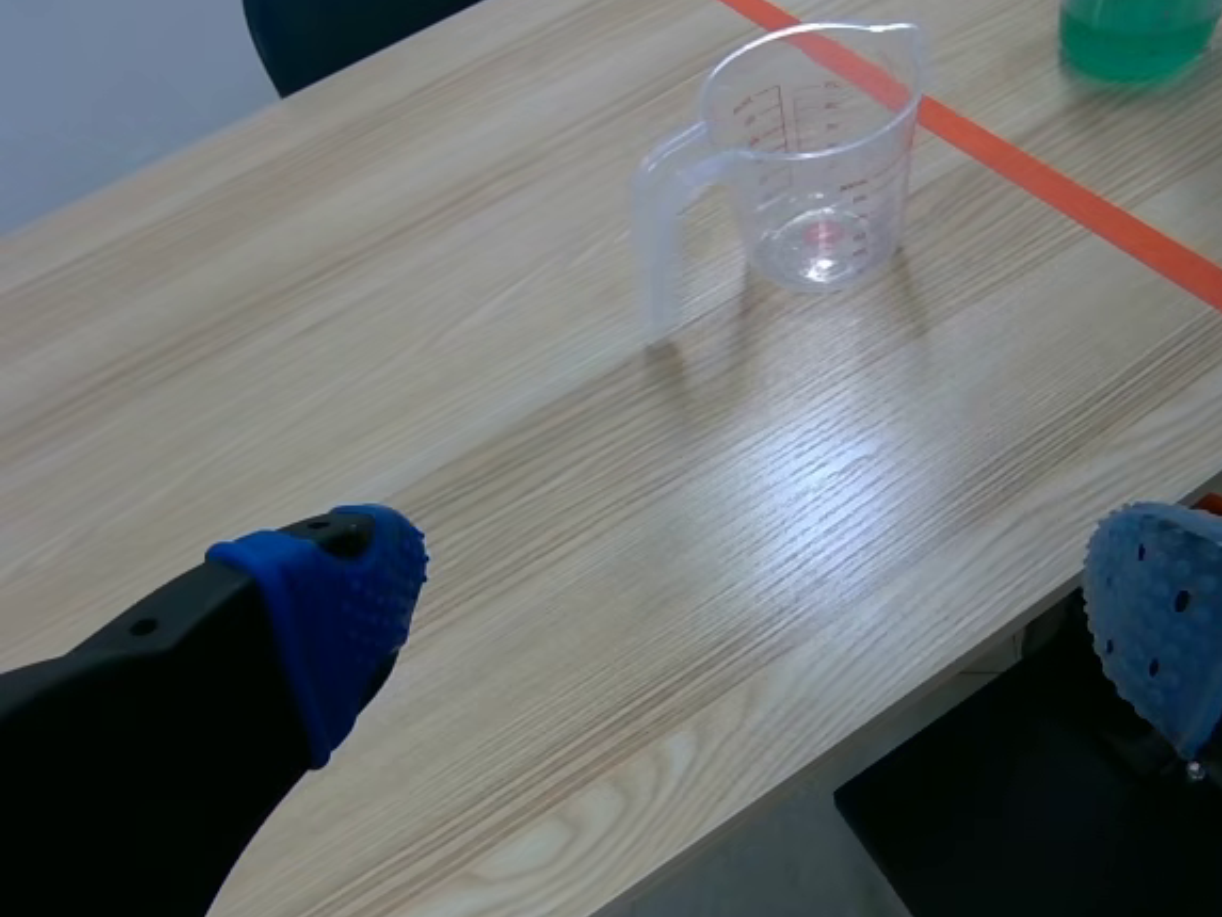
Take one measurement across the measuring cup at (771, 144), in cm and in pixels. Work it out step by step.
True span ≈ 11.0 cm
Edge pixels: (744, 47), (814, 291)
Apparent span = sqrt((814 - 744)^2 + (291 - 47)^2) = 254 px
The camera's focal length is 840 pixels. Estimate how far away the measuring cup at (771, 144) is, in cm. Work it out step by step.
Distance from the camera = focal length * true span / apparent span = 840 * 11.0 / 254 = 36.4 cm
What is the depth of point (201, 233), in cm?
51.9
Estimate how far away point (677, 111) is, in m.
0.496
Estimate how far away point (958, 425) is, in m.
0.340
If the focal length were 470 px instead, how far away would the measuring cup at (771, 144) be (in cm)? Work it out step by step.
Distance from the camera = focal length * true span / apparent span = 470 * 11.0 / 254 = 20.4 cm
